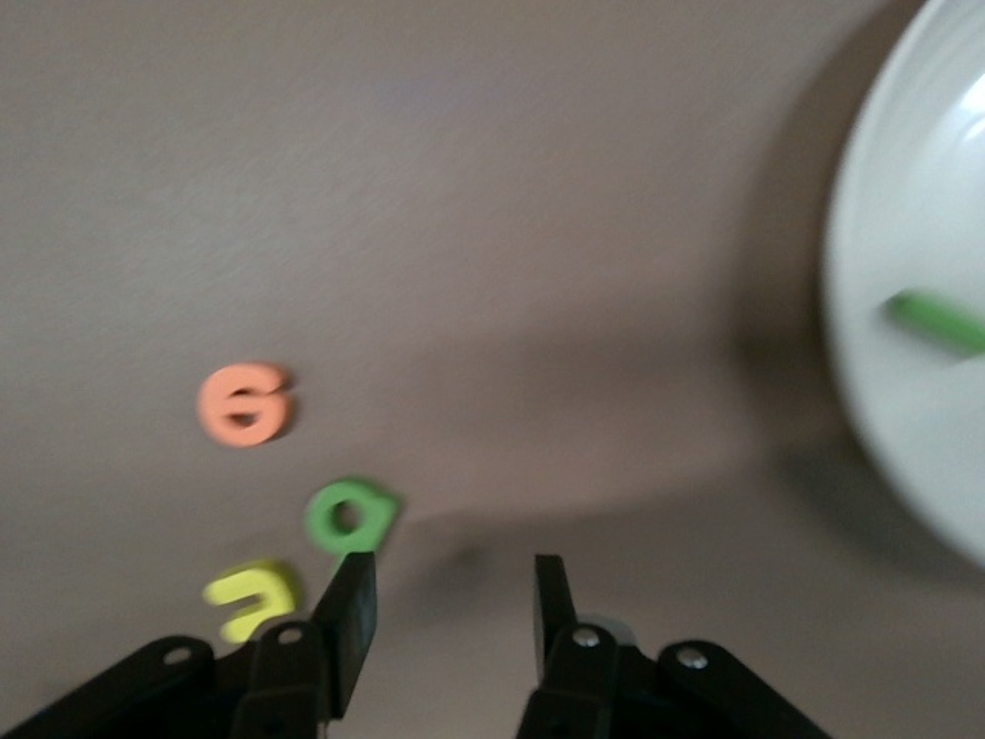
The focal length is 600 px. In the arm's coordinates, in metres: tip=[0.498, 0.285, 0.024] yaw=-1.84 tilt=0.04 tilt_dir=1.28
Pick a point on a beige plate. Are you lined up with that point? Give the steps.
Beige plate: pixel (907, 231)
Going straight down, the gripper lands at: (466, 542)
Gap right in the picture ≈ 0.132 m
Gap up in the picture ≈ 0.098 m
Picture right, in the arm's axes = (cos(yaw), sin(yaw)) = (cos(-1.84), sin(-1.84)) = (-0.266, -0.964)
Picture up, in the arm's axes = (-sin(yaw), cos(yaw)) = (0.964, -0.266)
Move = gap right × picture right + gap up × picture up = 0.132 × (-0.266, -0.964) + 0.098 × (0.964, -0.266) = (0.059, -0.153) m
Target = tip + move = (0.498, 0.285) + (0.059, -0.153) = (0.557, 0.132) m
Length of the move = √(0.059² + (-0.153)²) = 0.164 m
Lined up (within 0.02 m)? 0.164 ≥ 0.02, so no
